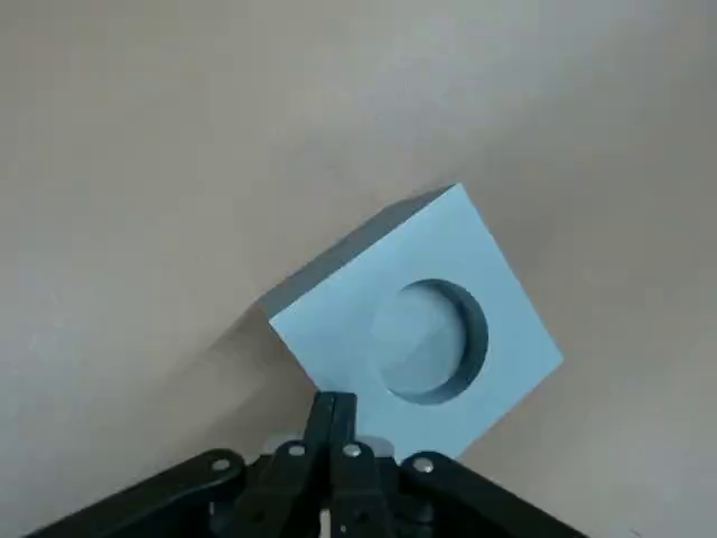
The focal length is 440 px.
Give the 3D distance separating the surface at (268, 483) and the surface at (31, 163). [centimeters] 19.7 cm
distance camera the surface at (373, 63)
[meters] 0.237 m
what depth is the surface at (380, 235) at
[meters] 0.170 m
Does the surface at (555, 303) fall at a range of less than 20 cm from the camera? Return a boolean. false
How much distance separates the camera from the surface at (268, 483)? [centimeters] 9.2 cm
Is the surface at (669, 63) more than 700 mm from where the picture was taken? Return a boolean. false
